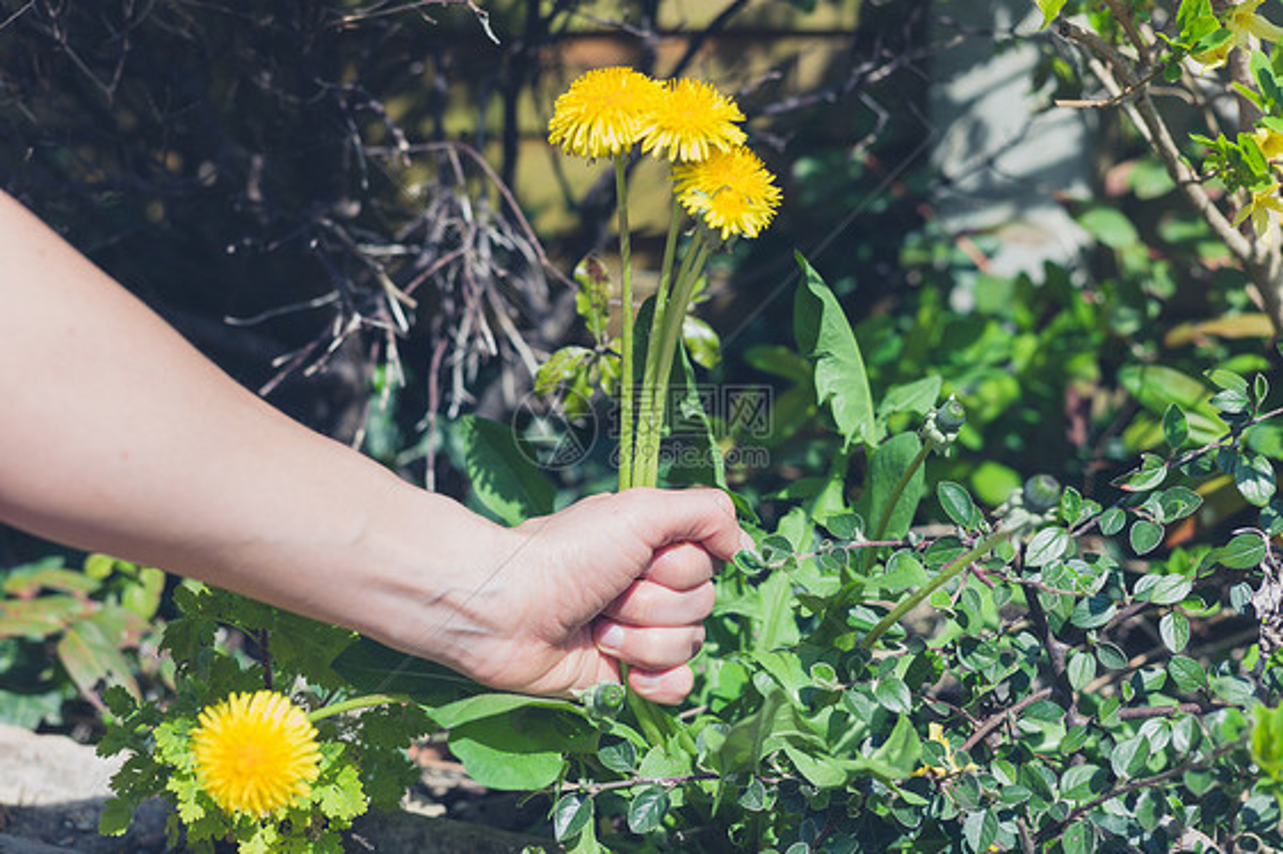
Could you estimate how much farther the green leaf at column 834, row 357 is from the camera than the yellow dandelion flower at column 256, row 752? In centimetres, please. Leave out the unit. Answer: 15
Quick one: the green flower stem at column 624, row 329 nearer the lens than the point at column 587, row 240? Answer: Yes.
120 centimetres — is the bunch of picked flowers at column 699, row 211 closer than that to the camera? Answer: Yes.
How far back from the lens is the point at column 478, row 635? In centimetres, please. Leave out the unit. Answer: 73
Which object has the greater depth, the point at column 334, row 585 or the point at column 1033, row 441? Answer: point at column 1033, row 441
